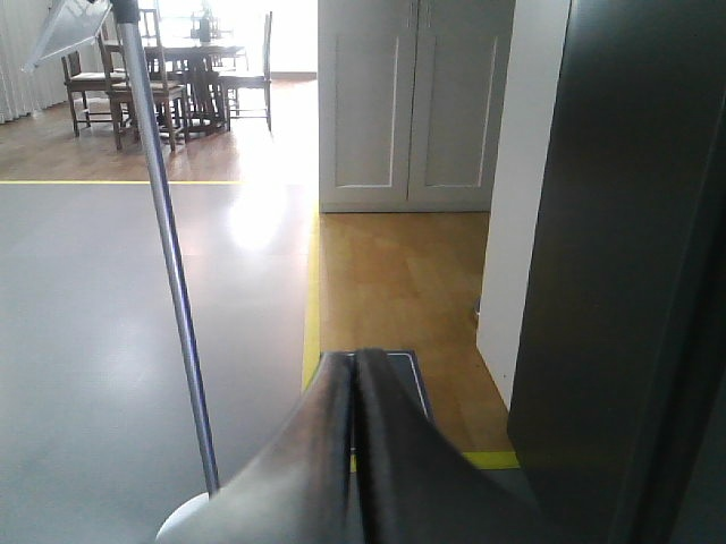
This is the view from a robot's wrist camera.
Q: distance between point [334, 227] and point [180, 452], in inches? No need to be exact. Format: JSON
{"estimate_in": 59}
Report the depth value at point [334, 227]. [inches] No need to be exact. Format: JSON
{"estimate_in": 107}
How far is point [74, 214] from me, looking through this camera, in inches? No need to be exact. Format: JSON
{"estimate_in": 112}
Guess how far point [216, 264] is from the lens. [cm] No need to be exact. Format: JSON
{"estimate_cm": 234}
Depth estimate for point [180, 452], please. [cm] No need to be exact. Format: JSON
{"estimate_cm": 139}
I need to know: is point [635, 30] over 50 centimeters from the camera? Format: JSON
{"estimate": true}
